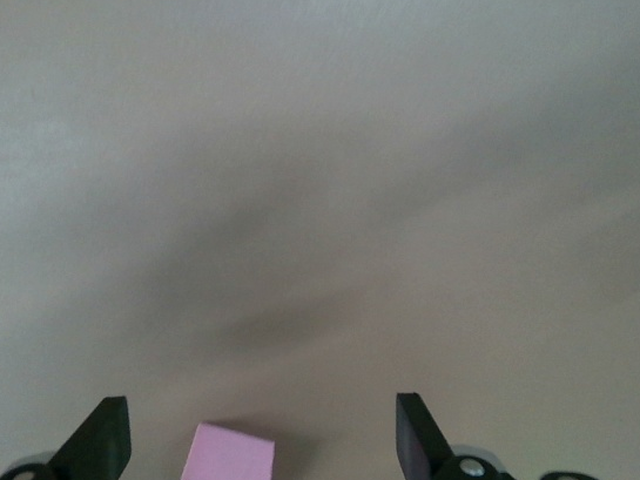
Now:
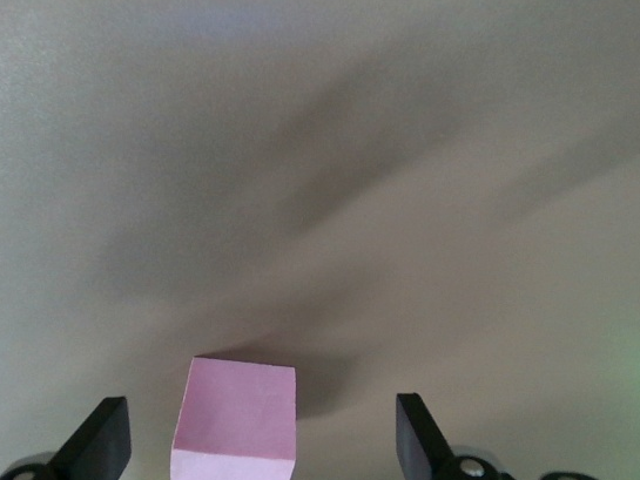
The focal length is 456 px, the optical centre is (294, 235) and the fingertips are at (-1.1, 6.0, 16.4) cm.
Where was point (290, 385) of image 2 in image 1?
[269, 454]
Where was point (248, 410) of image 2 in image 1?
[236, 467]
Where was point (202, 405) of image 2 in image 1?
[203, 458]
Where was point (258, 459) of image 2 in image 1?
out of view
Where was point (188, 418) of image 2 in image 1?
[192, 466]
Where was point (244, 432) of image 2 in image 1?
out of view
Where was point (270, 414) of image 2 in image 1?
[252, 473]
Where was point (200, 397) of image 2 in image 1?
[202, 451]
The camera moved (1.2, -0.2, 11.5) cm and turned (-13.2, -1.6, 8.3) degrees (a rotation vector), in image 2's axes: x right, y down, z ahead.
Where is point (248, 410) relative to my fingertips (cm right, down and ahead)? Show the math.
In image 1: (236, 467)
Lens distortion: small
Corrected for the turn = (236, 467) rotated by (13.2, 1.6, -8.3) degrees = (277, 351)
Shift in y = 351 - 410 = -59 px
Pixels from centre = 351 - 235 = 116 px
Depth = (focal length × move down - pixels from centre × move ahead) / shift = (456 × (-0.2) - 116 × 11.5) / (-59) = (-91.2 - 1334) / (-59) = -1425.2 / (-59) = 24.2 cm
Right of the camera = (x - centre x) × depth / focal length = (248 - 294) × 24.2 / 456 = -2.4 cm
Down from the camera = (y - centre y) × depth / focal length = (410 - 235) × 24.2 / 456 = 9.3 cm
Offset = (right, down, depth) - fingertips = (-2.4, 9.3, 24.2) - (-1.1, 6.0, 16.4) = (-1.3, 3.3, 7.8) cm
Would the fingertips close on that exact spot? no
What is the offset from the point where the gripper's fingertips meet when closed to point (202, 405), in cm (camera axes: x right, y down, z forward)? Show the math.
In image 1: (203, 458)
Lens distortion: small
Corrected for the turn = (203, 458) rotated by (13.2, 1.6, -8.3) degrees = (246, 347)
Shift in y = 347 - 405 = -58 px
Pixels from centre = 347 - 235 = 112 px
Depth = (focal length × move down - pixels from centre × move ahead) / shift = (456 × (-0.2) - 112 × 11.5) / (-58) = (-91.2 - 1288) / (-58) = -1379.2 / (-58) = 23.8 cm
Right of the camera = (x - centre x) × depth / focal length = (202 - 294) × 23.8 / 456 = -4.8 cm
Down from the camera = (y - centre y) × depth / focal length = (405 - 235) × 23.8 / 456 = 8.9 cm
Offset = (right, down, depth) - fingertips = (-4.8, 8.9, 23.8) - (-1.1, 6.0, 16.4) = (-3.7, 2.9, 7.4) cm
Would the fingertips close on that exact spot? no
